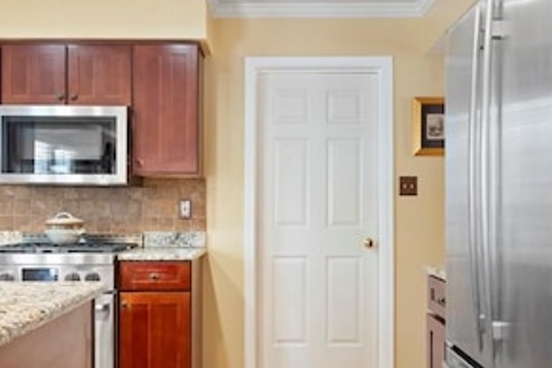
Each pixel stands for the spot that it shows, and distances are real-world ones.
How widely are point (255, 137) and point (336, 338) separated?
1.42 metres

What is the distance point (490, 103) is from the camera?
1.44m

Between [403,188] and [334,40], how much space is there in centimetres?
105

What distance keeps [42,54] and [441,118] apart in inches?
96.9

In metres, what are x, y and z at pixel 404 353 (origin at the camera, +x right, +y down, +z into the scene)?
(0.83, 1.10, 3.44)

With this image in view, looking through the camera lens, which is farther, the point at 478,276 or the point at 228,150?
the point at 228,150

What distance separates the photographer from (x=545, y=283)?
46.7 inches

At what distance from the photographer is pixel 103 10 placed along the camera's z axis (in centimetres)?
322

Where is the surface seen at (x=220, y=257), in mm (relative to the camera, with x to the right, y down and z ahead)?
(-353, 477, 3475)

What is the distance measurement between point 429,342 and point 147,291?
1.50m

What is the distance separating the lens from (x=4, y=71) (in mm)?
3232

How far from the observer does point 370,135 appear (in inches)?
142

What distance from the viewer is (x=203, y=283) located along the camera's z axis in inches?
135

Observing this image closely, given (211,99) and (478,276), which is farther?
(211,99)

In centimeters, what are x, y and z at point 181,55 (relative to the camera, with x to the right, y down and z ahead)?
(-56, -75, 324)

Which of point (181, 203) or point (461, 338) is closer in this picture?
point (461, 338)

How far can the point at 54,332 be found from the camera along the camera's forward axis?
1.36 metres

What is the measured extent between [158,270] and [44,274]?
591 mm

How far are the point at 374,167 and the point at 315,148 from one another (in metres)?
0.41

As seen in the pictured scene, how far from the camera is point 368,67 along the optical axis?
3.55 m

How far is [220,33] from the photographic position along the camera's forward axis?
3.58 meters
